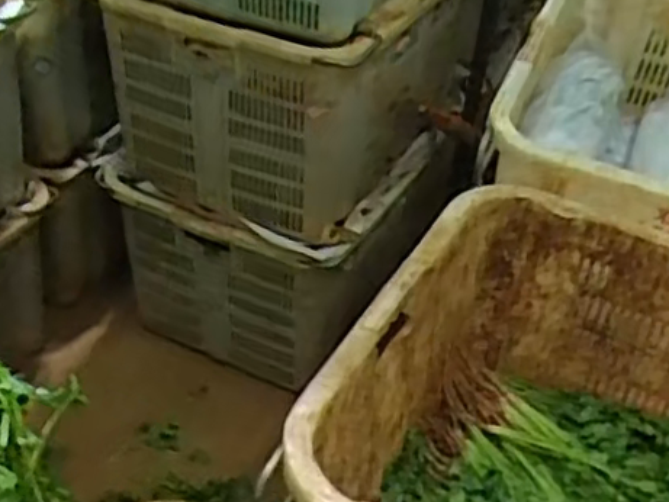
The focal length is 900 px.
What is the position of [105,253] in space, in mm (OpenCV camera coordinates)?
(-418, 4, 1631)

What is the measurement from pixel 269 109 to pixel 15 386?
0.688 meters

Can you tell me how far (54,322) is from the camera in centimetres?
177.0

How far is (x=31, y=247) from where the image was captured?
1.529 meters

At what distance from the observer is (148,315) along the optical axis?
170.4cm

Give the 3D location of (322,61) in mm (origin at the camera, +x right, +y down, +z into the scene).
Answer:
(-16, -260, 1227)

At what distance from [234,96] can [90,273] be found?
0.545 metres

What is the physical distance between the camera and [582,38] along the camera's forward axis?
142.1 centimetres

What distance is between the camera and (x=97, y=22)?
1.423 meters

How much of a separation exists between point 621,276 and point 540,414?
191mm

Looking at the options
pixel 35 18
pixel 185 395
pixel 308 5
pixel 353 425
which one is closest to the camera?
pixel 353 425

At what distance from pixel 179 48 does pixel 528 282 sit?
0.631m

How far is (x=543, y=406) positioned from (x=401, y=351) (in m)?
0.259

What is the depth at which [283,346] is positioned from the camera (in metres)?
1.607

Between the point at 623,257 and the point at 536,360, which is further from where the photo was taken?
the point at 536,360

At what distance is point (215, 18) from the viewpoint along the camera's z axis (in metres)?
1.277

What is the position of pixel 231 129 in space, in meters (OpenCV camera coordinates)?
(-0.157, -0.185, 1.365)

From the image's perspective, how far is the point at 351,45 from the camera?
1219mm

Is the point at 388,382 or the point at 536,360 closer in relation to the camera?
the point at 388,382

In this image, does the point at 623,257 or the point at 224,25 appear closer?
the point at 623,257

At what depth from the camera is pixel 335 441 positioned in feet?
2.608

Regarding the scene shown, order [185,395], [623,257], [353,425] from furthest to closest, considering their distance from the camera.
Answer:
[185,395] > [623,257] > [353,425]

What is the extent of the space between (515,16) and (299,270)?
3.821 feet
